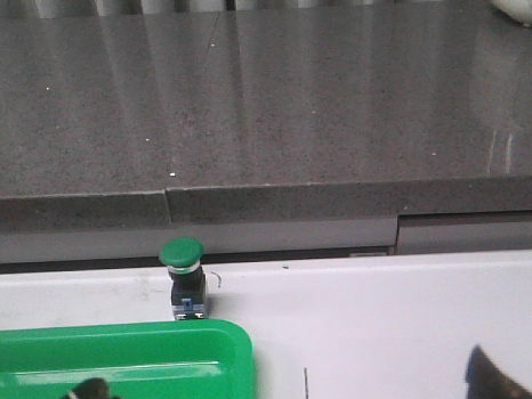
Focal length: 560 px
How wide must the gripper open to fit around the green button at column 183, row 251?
0.036 meters

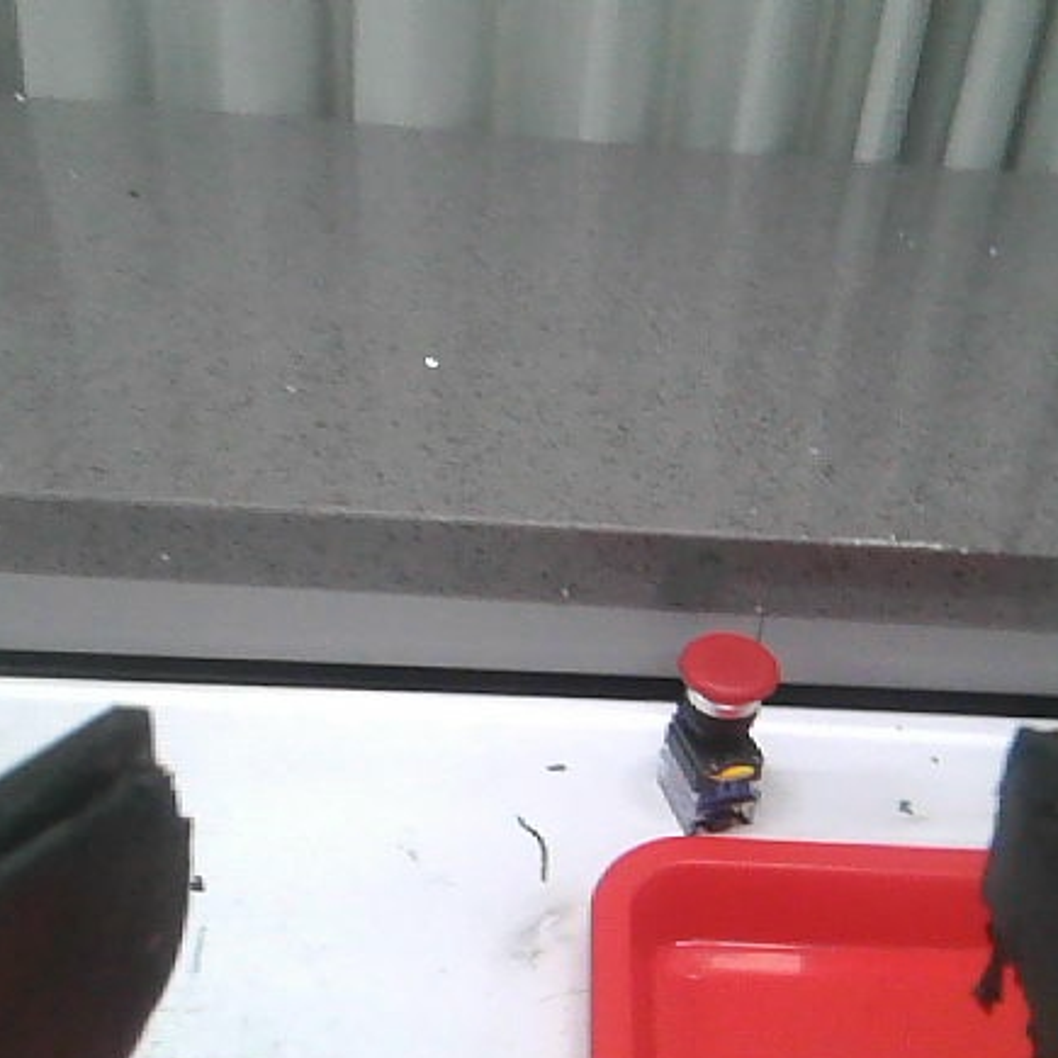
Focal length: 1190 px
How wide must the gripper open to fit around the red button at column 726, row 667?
0.038 meters

